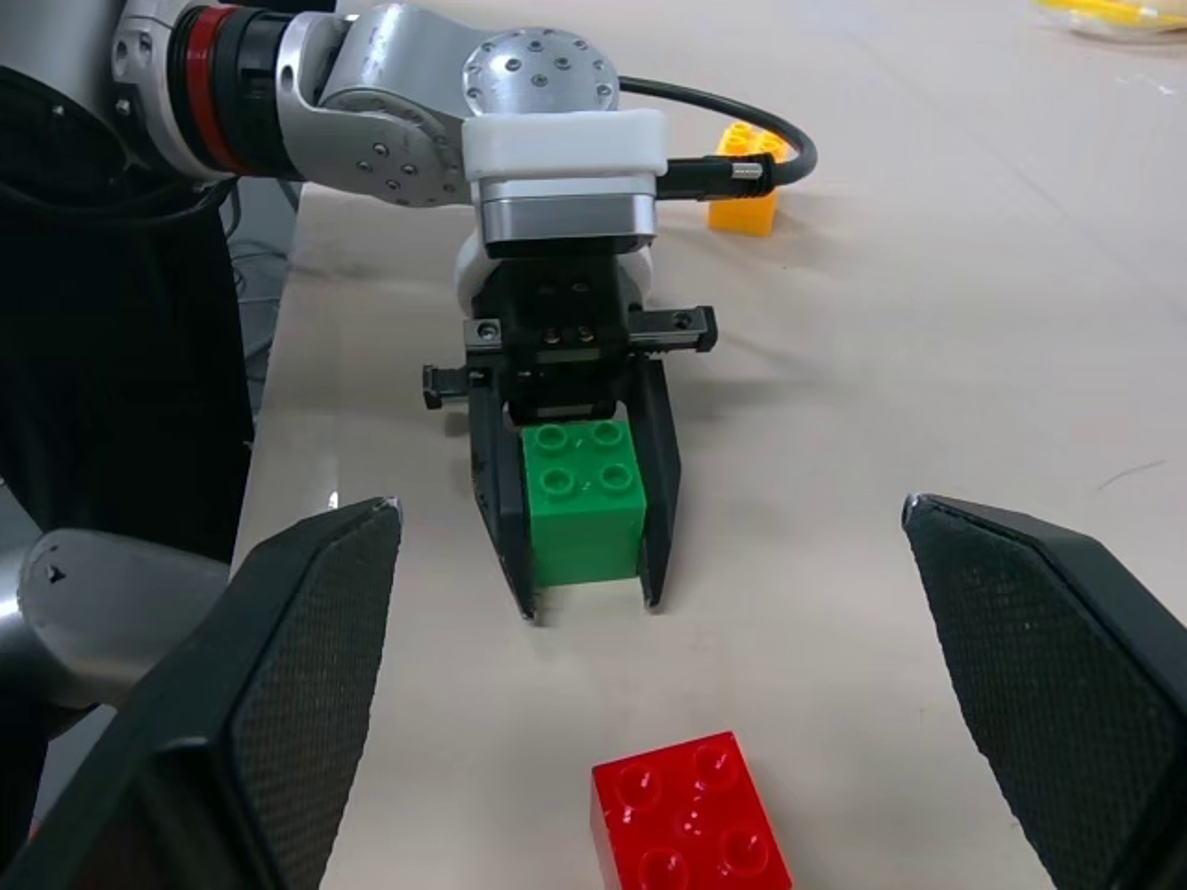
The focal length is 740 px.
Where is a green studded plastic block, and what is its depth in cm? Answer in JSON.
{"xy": [587, 501], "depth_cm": 19.2}
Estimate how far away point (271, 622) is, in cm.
6.5
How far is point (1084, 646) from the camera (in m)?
0.067
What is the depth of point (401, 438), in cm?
25.1
